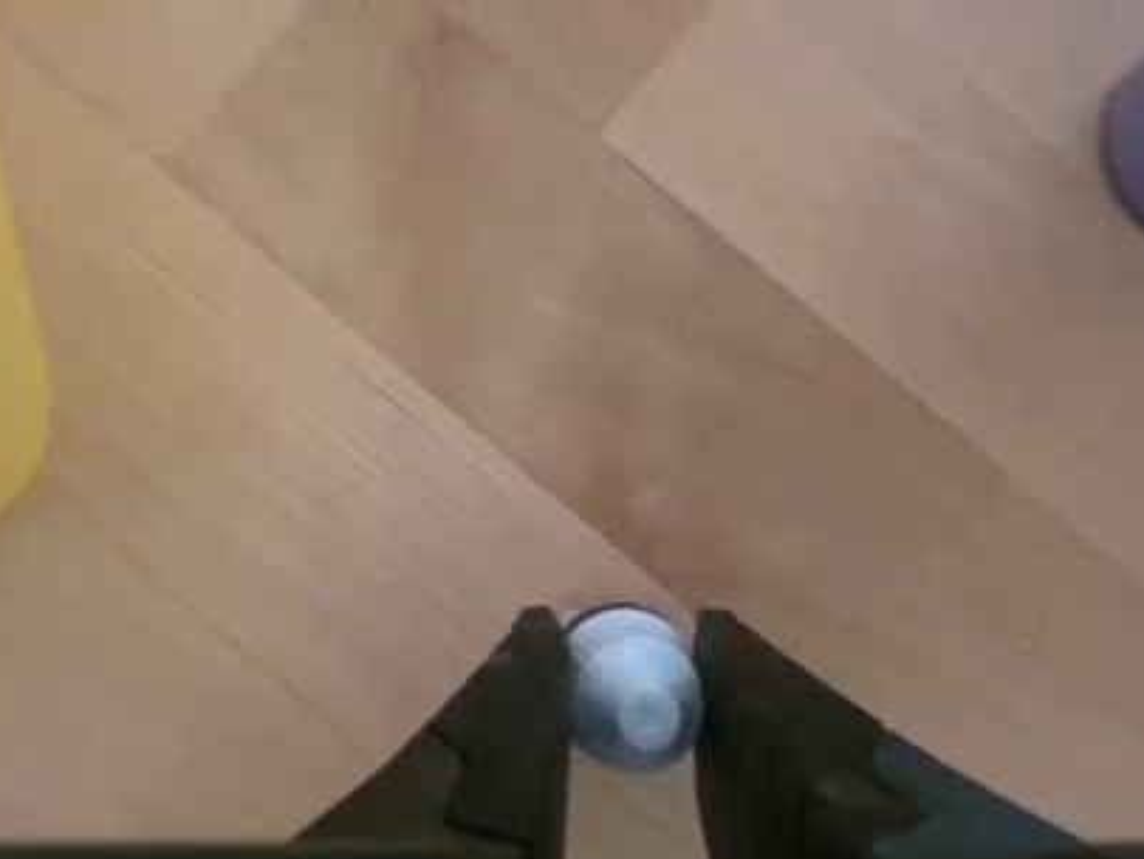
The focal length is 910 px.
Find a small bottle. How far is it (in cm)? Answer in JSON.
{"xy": [634, 705], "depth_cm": 8.9}
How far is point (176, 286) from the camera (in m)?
0.134
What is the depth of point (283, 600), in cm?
13.1
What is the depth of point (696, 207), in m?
0.138
